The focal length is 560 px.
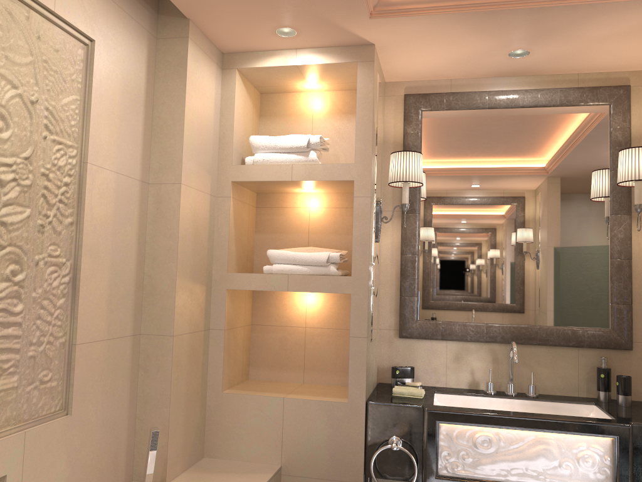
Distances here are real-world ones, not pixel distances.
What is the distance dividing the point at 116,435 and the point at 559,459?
1.79 m

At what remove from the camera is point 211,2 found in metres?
2.26

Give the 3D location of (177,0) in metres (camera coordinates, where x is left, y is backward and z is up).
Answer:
(0.58, -2.26, 0.97)

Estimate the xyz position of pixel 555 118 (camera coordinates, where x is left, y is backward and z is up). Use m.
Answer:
(-1.21, -2.86, 0.63)

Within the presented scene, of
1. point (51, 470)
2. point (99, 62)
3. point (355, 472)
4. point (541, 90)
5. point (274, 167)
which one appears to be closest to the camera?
point (51, 470)

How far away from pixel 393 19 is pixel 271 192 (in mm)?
1102

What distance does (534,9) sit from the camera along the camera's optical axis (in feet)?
7.31

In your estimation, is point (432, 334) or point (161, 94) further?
point (432, 334)

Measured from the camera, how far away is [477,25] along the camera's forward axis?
238 cm

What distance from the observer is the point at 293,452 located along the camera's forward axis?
254 centimetres

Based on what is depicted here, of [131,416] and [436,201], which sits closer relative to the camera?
[131,416]

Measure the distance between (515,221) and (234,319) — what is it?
1518 mm

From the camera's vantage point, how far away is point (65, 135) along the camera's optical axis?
1899 mm

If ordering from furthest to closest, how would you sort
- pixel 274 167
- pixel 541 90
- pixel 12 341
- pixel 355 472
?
1. pixel 541 90
2. pixel 274 167
3. pixel 355 472
4. pixel 12 341

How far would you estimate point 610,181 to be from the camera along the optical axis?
2777mm

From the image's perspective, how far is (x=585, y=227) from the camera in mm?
2791

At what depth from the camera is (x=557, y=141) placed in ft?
9.36

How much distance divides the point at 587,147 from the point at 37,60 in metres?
2.48

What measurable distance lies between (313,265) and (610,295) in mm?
1474

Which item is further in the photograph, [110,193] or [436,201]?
[436,201]

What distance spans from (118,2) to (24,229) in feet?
3.26

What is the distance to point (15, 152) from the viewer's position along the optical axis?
1.68 meters

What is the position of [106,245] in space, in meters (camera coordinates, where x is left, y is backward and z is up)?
(0.81, -2.09, -0.02)
